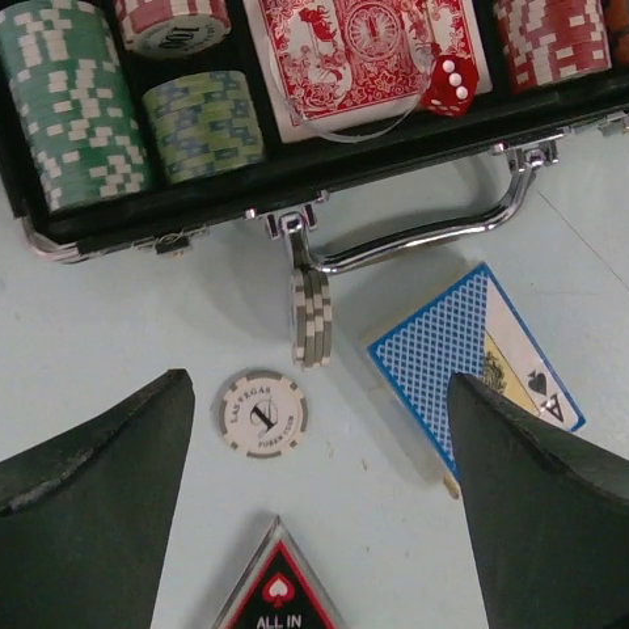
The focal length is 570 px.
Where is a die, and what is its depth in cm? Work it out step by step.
Pixel: (448, 97)
Edges: (430, 78), (473, 94)
Size in the image = sqrt((473 - 430)^2 + (94 - 78)^2) = 46 px
Physical size: about 1.7 cm
Distance from the camera = focal length * physical size / size in the image = 570 * 1.7 / 46 = 21.1 cm
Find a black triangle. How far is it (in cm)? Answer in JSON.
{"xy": [279, 599], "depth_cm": 25.9}
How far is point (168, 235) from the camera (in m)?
0.211
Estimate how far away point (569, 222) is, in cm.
26.9
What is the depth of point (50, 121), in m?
0.190
